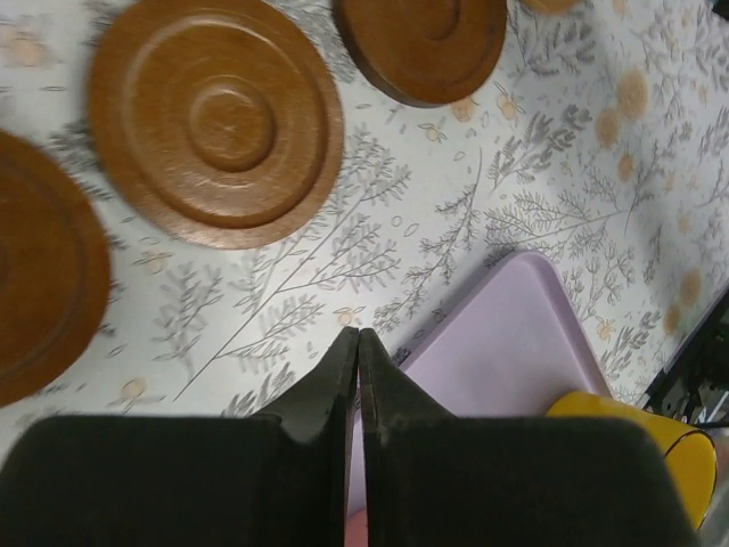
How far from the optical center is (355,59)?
224mm

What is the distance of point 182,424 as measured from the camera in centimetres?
3.4

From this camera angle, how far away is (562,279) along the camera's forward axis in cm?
31.0

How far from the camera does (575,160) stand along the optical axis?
0.32m

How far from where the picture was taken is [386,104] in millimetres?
239

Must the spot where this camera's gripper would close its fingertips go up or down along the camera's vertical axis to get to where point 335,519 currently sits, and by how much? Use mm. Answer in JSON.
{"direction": "down", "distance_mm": 17}

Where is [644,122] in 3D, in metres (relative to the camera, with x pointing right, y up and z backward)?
(0.224, 0.127, -0.354)

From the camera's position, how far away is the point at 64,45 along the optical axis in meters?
0.17

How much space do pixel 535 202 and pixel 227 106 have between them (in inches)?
8.29

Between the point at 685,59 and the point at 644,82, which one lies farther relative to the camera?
the point at 685,59

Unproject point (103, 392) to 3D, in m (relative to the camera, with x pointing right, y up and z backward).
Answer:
(-0.114, -0.049, -0.189)

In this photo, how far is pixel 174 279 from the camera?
0.649 ft

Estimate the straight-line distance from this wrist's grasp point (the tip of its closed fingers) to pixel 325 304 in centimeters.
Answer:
8.9

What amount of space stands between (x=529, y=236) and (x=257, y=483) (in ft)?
0.99

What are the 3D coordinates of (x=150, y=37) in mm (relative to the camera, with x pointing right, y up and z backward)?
(-85, 95, -171)

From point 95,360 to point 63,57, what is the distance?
121mm

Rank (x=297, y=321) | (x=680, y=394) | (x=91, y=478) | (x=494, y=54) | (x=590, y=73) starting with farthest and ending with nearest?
(x=680, y=394), (x=590, y=73), (x=494, y=54), (x=297, y=321), (x=91, y=478)

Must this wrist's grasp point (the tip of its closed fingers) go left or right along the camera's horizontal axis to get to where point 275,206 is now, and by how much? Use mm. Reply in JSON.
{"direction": "left", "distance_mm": 39}

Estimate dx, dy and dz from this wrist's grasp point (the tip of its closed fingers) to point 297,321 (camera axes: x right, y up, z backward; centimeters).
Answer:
(-3.2, -0.3, -8.0)

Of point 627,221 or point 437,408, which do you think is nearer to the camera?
point 437,408

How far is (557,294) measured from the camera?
317 millimetres

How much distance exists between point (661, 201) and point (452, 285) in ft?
0.78

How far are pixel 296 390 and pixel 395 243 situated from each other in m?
0.17

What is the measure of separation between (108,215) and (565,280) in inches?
11.68

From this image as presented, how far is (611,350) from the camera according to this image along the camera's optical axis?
0.37 metres

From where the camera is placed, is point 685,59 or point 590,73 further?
point 685,59

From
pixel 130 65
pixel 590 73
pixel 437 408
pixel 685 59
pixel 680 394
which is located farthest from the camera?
pixel 680 394
